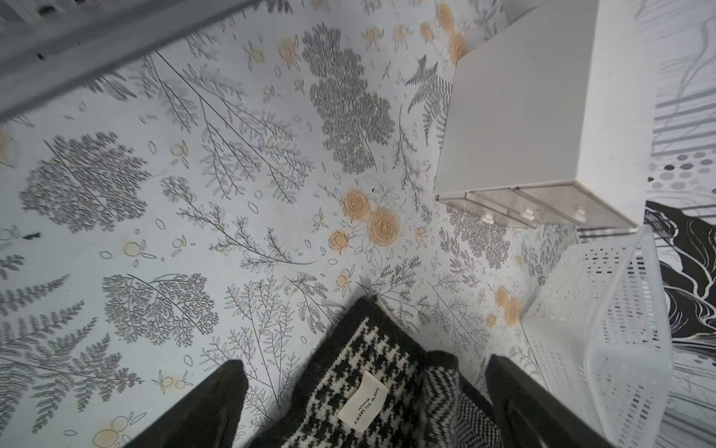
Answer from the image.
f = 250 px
What's the approach-axis offset to the basket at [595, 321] from the fingertips? (in inches)
Answer: about 6.6 inches
The basket - right of the hand or not? Answer yes or no.
Answer: yes
